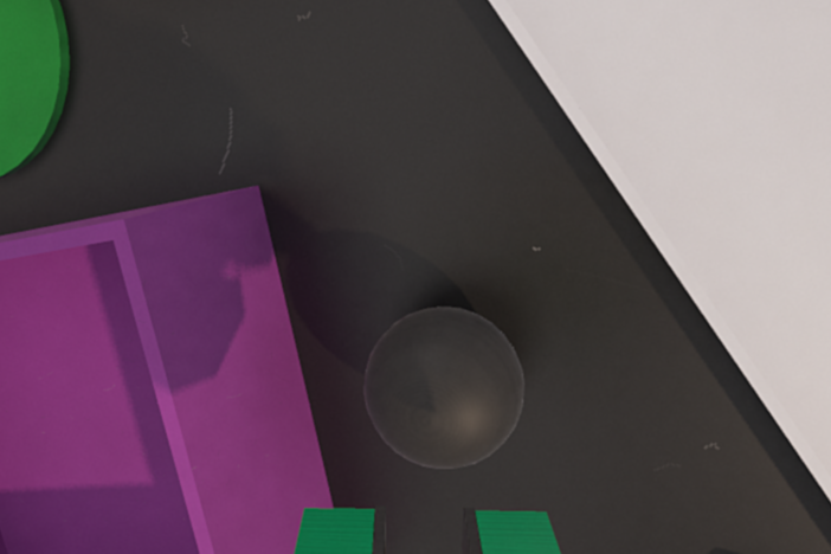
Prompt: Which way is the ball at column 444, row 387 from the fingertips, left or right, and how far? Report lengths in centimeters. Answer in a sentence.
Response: The lateral shift required before the jaws line up with the ball at column 444, row 387 is 0.6 centimeters to the right.

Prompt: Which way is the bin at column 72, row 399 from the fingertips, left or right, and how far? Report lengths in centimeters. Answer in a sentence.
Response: The lateral shift required before the jaws line up with the bin at column 72, row 399 is 12.2 centimeters to the left.

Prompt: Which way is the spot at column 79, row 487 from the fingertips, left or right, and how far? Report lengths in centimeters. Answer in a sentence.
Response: The lateral shift required before the jaws line up with the spot at column 79, row 487 is 12.3 centimeters to the left.

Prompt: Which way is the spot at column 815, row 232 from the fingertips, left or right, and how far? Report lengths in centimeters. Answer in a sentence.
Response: The lateral shift required before the jaws line up with the spot at column 815, row 232 is 9.7 centimeters to the right.

